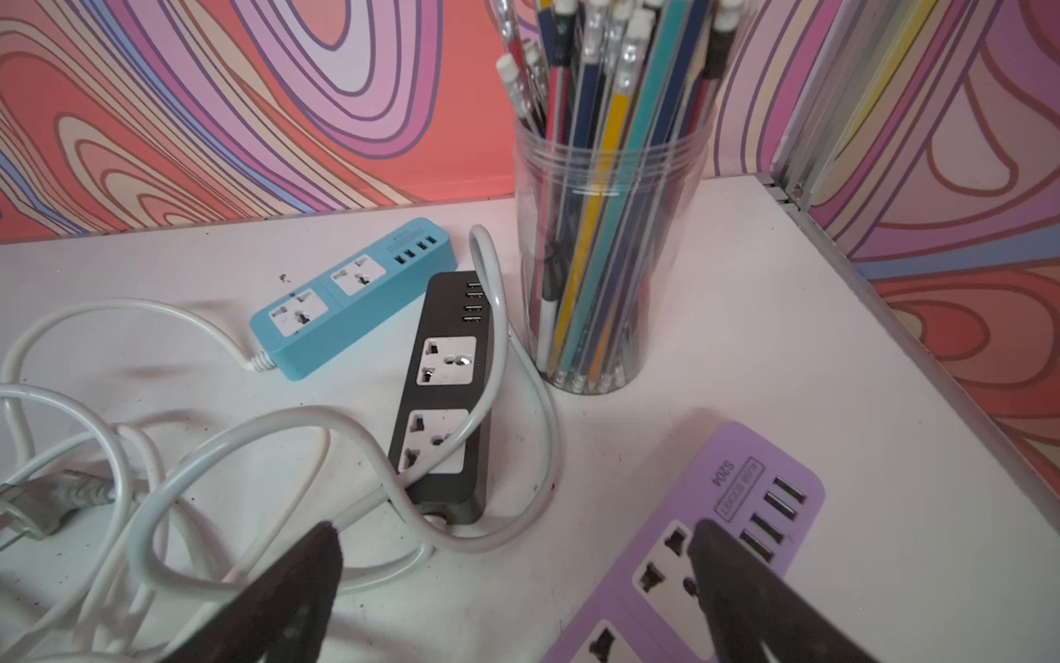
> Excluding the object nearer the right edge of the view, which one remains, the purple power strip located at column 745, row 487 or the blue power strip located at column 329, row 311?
the blue power strip
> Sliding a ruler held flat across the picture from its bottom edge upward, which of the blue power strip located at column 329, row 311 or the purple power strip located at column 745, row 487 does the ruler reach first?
the purple power strip
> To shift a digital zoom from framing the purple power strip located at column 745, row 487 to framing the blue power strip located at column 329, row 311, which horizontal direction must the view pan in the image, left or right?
left
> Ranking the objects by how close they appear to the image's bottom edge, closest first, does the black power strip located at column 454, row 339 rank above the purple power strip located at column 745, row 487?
no
